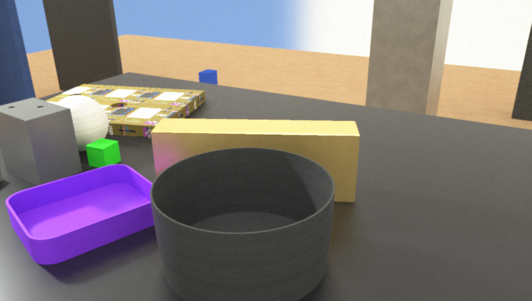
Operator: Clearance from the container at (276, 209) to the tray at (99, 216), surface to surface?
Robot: 0.028 m.
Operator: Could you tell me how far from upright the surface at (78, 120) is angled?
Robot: 24 deg.
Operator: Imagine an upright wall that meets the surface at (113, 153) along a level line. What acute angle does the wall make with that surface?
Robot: 0 deg.
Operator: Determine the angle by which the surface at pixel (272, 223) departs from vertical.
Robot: 90 deg.
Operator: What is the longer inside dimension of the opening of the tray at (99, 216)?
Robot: 0.108 m.
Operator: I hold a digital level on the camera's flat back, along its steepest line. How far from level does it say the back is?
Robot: 67 deg.
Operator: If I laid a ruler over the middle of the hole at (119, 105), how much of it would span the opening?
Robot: 0.025 m.
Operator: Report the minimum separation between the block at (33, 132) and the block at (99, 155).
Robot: 0.013 m.
